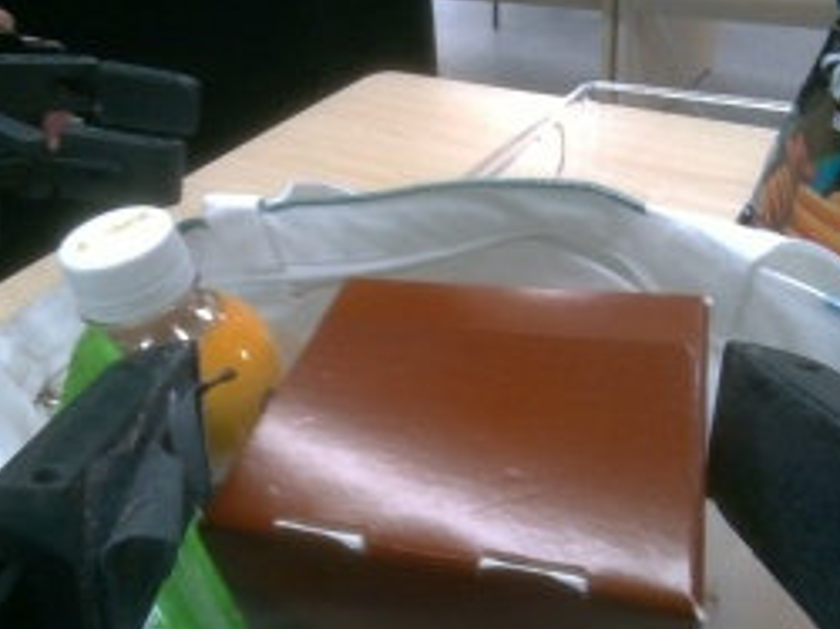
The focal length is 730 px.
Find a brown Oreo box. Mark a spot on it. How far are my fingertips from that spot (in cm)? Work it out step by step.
Where the fingertips would meet: at (447, 377), depth ≈ 11.2 cm
Brown Oreo box: at (451, 526), depth ≈ 7.8 cm
Ahead = object depth - fingertip depth = 7.8 - 11.2 = -3.4 cm
Right of the fingertips ≈ -0.2 cm
Down from the fingertips ≈ 1.4 cm
Straight-line distance = √(ahead² + right² + down²) = √((-3.4)² + (-0.2)² + 1.4²) = 3.7 cm
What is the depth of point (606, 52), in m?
1.692
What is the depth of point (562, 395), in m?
0.091
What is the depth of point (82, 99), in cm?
29.5
